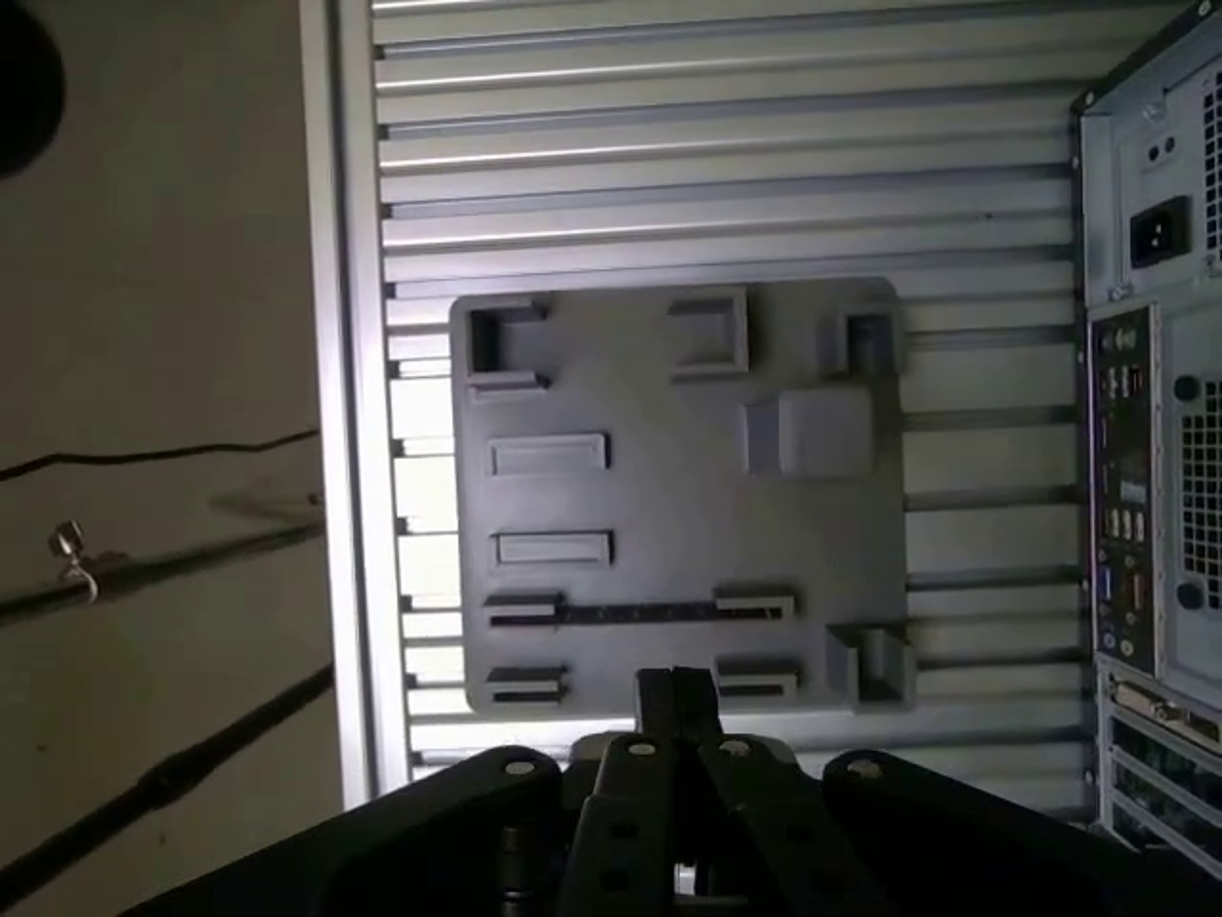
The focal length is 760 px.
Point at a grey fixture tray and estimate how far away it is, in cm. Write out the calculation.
Location: (680, 469)
Edge pixels: (461, 508), (902, 492)
Size in the image = √((902 − 461)² + (508 − 492)²) = 441 px
Actual size ≈ 21.5 cm
Depth = focal length × actual size / size in the image = 760 × 21.5 / 441 = 37.1 cm
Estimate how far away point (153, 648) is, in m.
1.202
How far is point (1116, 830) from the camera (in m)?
0.347
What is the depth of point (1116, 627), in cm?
33.8
